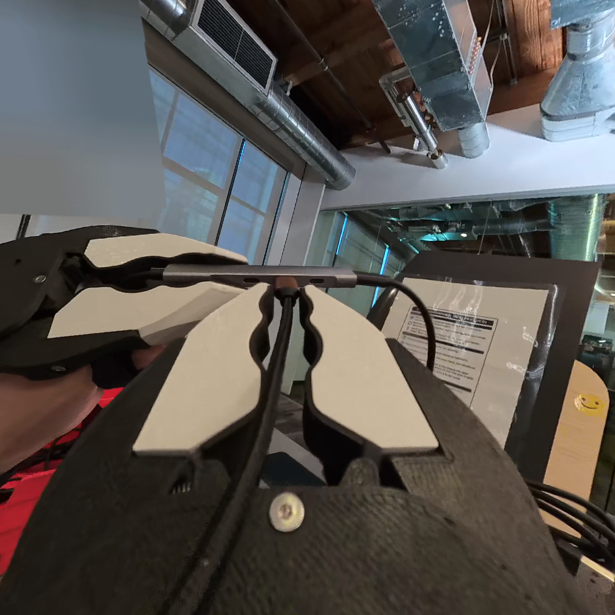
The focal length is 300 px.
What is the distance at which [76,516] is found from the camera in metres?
0.051

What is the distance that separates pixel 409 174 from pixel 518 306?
3095 mm

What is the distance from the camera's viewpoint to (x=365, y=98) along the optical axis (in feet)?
10.623

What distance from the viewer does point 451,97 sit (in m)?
2.124

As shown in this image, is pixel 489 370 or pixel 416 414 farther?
pixel 489 370

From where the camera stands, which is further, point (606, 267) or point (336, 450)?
point (606, 267)

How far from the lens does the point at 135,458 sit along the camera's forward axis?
61mm

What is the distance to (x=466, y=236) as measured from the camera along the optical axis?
4368mm

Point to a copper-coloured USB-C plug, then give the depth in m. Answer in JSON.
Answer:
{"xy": [284, 284], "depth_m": 0.146}

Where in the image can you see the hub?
(262, 275)

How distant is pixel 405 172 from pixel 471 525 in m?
3.549

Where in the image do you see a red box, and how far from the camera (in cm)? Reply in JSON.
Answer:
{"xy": [12, 506], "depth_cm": 25.2}

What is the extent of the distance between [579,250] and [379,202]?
118.85 inches

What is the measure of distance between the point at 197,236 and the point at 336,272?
321.5 centimetres

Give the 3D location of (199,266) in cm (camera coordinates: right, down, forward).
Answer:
(-6.0, -2.3, 16.0)

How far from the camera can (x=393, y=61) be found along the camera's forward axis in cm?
273.7

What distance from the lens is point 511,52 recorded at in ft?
7.821

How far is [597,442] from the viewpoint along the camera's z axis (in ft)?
1.109

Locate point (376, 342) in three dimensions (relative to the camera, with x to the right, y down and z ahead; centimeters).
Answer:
(2.1, 1.1, 9.5)

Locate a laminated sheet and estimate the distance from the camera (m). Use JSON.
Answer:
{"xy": [454, 333], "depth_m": 0.464}
